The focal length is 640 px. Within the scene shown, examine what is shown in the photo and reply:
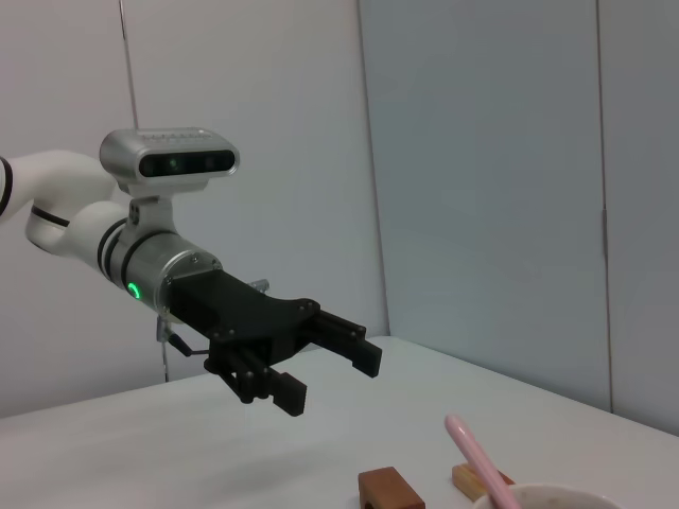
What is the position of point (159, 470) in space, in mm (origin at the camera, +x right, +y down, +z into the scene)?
(-168, 193, 582)

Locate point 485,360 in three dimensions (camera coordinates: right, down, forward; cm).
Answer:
(17.1, 12.9, 79.4)

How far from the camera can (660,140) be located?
0.548 m

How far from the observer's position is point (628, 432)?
58.7 centimetres

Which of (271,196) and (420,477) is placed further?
(271,196)

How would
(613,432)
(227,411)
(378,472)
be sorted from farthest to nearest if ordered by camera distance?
(227,411) → (613,432) → (378,472)

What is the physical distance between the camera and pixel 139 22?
2.668 ft

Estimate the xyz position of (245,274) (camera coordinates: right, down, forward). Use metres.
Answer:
(-0.141, 0.025, 0.896)

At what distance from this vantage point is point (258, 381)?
406 mm

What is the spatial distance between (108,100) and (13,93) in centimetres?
10.6

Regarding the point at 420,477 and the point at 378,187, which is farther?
the point at 378,187

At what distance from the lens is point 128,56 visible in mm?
811

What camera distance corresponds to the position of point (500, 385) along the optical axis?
732 millimetres

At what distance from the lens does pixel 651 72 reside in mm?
546

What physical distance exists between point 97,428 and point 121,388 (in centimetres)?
15.0

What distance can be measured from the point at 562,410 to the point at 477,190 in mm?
265

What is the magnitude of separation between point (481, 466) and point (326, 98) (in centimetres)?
68.5

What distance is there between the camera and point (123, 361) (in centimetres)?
84.0

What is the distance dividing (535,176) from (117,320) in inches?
21.40

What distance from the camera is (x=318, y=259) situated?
0.938 m

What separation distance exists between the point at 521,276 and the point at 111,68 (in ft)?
1.823

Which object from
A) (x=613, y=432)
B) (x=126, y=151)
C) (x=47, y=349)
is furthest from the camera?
(x=47, y=349)
